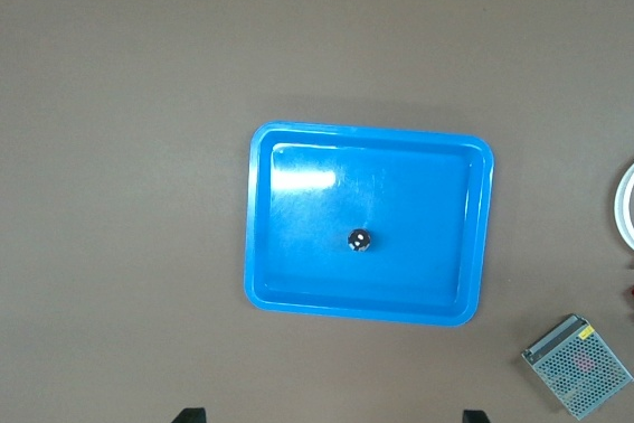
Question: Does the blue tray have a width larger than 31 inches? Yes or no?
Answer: No

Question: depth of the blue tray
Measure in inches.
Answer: Approximately 23.1 inches

